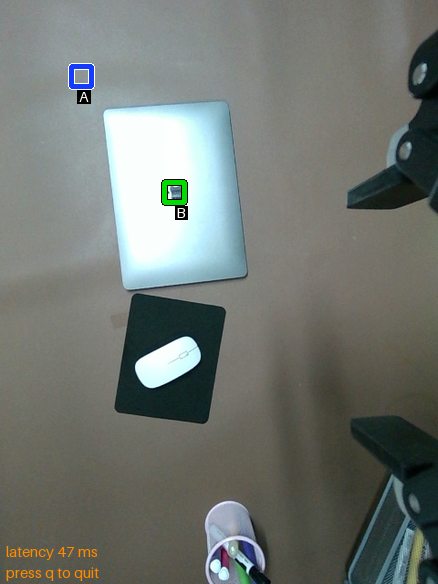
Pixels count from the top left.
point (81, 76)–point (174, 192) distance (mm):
247
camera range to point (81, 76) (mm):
585
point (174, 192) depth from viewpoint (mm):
595
